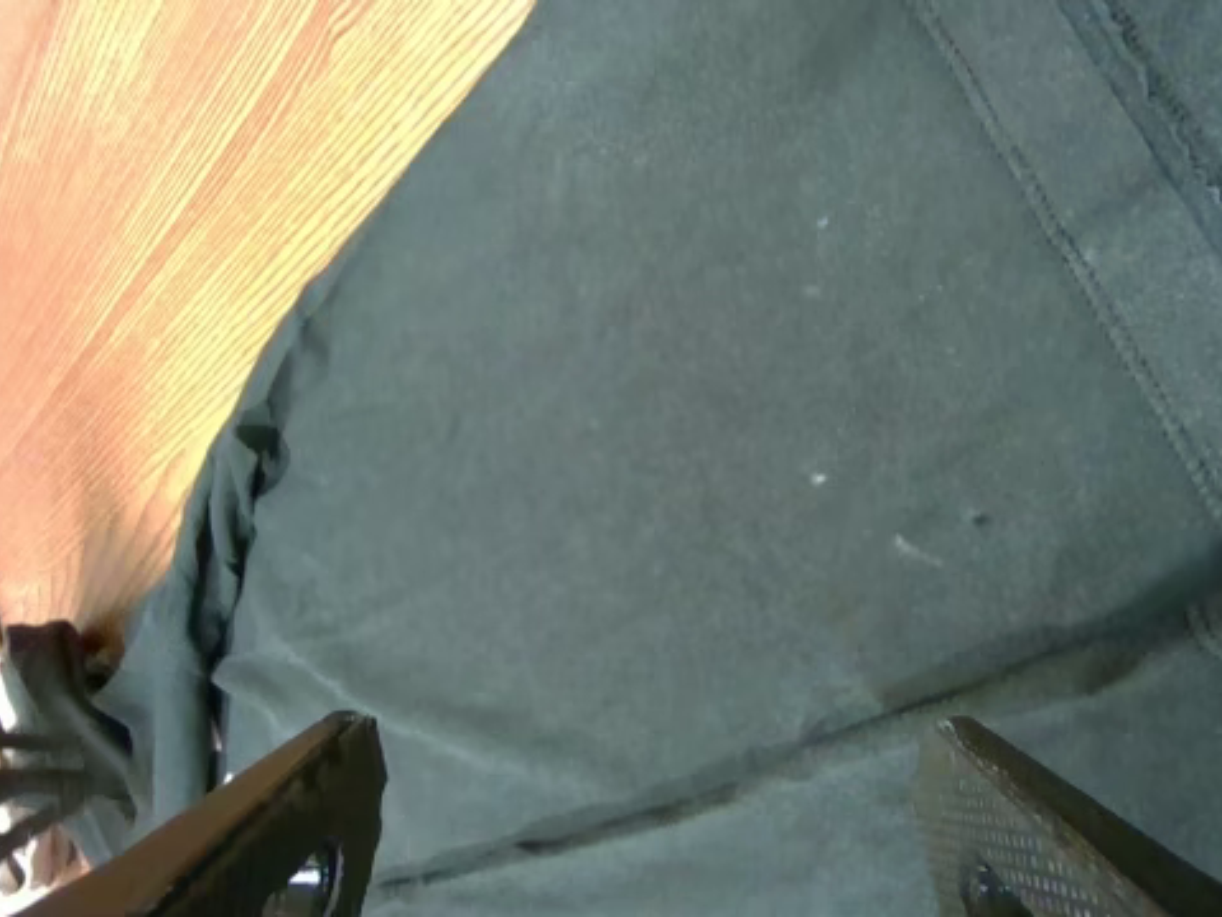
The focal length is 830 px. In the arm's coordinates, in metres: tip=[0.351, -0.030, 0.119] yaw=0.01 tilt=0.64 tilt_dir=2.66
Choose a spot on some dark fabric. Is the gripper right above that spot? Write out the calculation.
Dark fabric: at (810, 383)
Spot straight below the gripper: (940, 538)
Offset right in the picture ≈ -0.035 m
Offset up in the picture ≈ 0.036 m
Picture right, in the arm's axes = (cos(yaw), sin(yaw)) = (cos(0.01), sin(0.01)) = (1.000, 0.010)
Picture up, in the arm's axes = (-sin(yaw), cos(yaw)) = (-0.010, 1.000)
Move = offset right × picture right + offset up × picture up = -0.035 × (1.000, 0.010) + 0.036 × (-0.010, 1.000) = (-0.035, 0.036) m
Target = tip + move = (0.351, -0.030) + (-0.035, 0.036) = (0.316, 0.006) m
Length of the move = √((-0.035)² + 0.036²) = 0.050 m
Lined up (within 0.02 m)? 0.050 ≥ 0.02, so no
